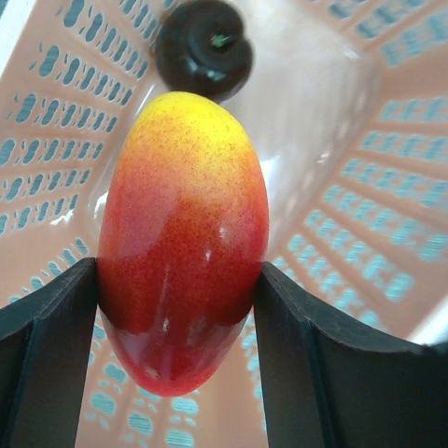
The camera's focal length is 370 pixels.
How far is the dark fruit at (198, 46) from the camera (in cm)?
23.4
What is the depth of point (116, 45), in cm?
20.1
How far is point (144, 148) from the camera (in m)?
0.118
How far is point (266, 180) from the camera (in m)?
0.296
